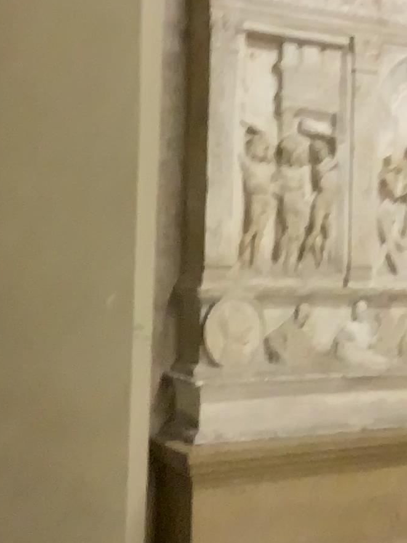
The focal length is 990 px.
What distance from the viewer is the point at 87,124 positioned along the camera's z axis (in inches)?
142

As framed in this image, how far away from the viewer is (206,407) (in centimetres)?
403

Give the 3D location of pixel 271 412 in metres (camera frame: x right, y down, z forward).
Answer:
(0.29, 0.59, 4.17)

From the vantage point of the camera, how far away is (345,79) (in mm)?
4455

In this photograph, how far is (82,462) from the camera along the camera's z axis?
3.66m

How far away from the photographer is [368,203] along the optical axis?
455 centimetres

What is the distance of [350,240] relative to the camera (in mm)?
4495

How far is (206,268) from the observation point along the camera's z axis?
415 centimetres

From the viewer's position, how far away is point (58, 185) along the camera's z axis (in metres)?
3.56

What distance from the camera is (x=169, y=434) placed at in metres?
4.08
